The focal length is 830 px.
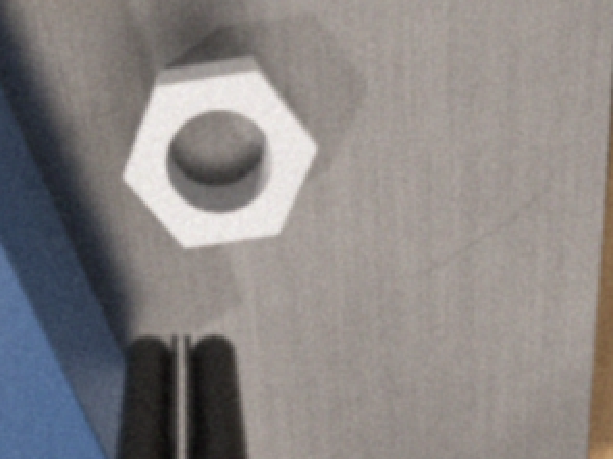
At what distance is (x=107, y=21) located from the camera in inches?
7.51

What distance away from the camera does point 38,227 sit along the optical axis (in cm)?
18.5

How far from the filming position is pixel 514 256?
227mm

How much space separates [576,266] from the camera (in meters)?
0.23

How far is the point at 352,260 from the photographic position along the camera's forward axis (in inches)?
8.72

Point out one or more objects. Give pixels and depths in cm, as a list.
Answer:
- nut (242, 198): 19.7 cm

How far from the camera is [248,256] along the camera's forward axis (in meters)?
0.22
